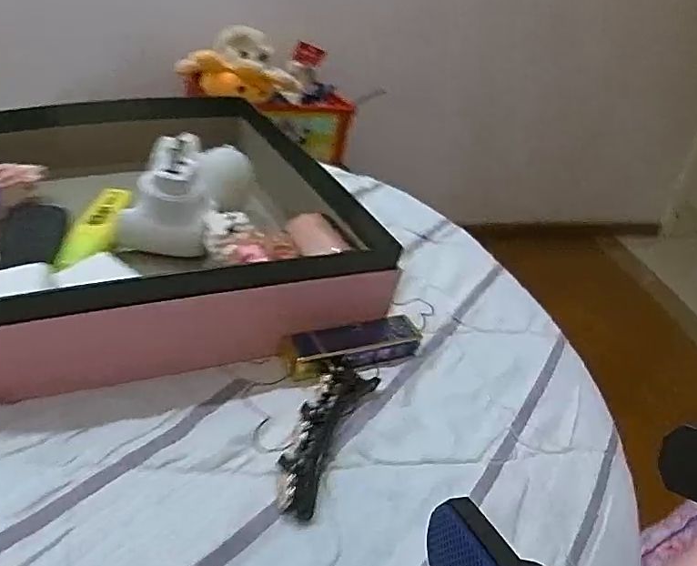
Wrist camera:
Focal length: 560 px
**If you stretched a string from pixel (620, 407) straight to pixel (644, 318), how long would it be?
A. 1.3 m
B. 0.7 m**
B.

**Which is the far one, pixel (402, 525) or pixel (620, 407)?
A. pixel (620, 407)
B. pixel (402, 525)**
A.

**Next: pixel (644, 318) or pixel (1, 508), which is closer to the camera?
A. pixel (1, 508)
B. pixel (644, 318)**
A.

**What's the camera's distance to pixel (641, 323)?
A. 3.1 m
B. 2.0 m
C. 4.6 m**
B.

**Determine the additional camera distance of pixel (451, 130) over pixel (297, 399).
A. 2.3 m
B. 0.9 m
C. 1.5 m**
C.

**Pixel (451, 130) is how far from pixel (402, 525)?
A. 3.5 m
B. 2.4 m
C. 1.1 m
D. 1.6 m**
D.

